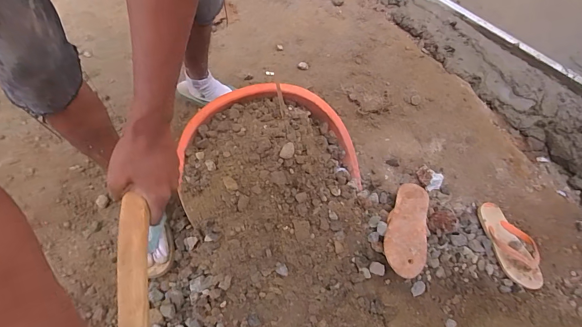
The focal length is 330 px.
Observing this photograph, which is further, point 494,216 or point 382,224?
point 494,216

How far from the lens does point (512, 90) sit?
3.761ft

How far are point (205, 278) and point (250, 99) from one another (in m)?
0.450

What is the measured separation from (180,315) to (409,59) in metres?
1.090

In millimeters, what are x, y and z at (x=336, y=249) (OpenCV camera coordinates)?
(110, 210, 810)

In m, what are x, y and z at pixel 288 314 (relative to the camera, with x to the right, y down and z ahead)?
(-0.006, 0.352, 0.776)

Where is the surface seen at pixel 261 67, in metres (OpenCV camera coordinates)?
(-0.101, -0.328, 1.138)

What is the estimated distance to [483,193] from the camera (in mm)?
948

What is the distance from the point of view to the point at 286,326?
0.766 meters

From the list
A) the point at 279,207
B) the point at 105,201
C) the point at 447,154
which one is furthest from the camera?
the point at 447,154

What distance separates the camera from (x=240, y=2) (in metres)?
1.246

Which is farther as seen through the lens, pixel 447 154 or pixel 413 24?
pixel 413 24

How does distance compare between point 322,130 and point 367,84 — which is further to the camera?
point 367,84

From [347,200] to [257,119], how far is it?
0.302 m

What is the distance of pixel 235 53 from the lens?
45.26 inches

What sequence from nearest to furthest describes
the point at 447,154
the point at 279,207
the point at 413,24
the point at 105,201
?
the point at 279,207, the point at 105,201, the point at 447,154, the point at 413,24

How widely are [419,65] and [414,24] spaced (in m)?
0.208

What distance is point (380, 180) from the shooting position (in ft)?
3.108

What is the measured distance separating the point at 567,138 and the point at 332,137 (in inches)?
29.86

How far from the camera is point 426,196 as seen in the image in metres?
0.862

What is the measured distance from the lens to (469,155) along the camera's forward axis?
3.326 ft

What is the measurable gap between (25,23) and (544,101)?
1.358 metres

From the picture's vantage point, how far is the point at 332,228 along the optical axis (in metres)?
0.813
